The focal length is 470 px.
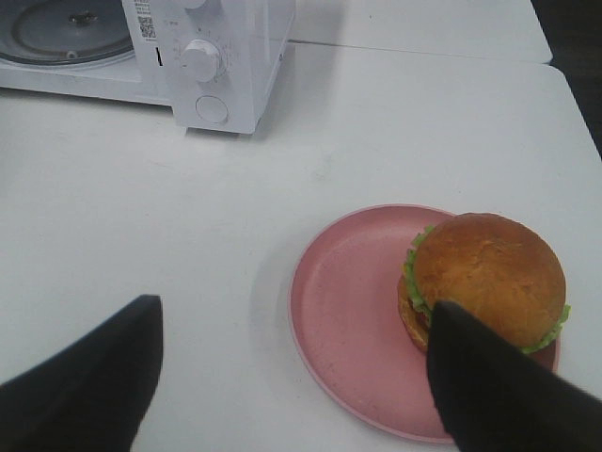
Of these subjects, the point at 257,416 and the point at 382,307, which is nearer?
the point at 257,416

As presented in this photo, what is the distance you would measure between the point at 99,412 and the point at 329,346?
12.08 inches

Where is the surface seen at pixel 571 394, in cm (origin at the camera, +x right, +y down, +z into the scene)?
(4.6, 3.1, 8.0)

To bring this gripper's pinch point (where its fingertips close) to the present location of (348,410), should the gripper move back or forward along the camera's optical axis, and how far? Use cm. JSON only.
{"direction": "forward", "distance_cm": 20.8}

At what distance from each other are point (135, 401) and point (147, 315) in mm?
18

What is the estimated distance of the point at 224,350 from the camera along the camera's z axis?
0.38 metres

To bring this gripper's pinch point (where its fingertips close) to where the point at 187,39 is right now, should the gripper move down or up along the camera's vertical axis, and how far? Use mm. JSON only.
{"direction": "up", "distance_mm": 196}

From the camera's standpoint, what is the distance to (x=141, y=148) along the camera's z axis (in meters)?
0.54

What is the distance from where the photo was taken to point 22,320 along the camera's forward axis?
39.3 centimetres

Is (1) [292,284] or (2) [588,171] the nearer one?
(1) [292,284]

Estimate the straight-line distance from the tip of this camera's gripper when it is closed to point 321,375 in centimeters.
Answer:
25.5

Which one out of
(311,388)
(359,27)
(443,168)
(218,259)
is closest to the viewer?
(311,388)

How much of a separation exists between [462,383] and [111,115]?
0.56 m

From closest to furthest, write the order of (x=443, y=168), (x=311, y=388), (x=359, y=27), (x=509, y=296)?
(x=509, y=296)
(x=311, y=388)
(x=443, y=168)
(x=359, y=27)

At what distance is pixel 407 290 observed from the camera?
1.176ft

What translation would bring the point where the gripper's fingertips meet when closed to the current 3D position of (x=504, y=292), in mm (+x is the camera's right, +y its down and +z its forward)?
(132, 23, 187)

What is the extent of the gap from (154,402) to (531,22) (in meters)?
0.76

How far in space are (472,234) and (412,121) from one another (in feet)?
0.89

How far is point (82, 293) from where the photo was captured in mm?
410

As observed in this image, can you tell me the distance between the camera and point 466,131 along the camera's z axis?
56.7 cm

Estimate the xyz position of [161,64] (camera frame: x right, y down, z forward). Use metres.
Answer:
(-0.145, -0.148, 0.488)

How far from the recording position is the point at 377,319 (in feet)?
1.29

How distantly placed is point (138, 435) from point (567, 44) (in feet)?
8.01

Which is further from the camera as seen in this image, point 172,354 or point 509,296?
point 172,354

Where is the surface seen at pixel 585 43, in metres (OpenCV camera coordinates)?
(1.306, -0.757, 2.182)

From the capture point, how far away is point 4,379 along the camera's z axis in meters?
0.36

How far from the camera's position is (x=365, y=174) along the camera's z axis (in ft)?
1.69
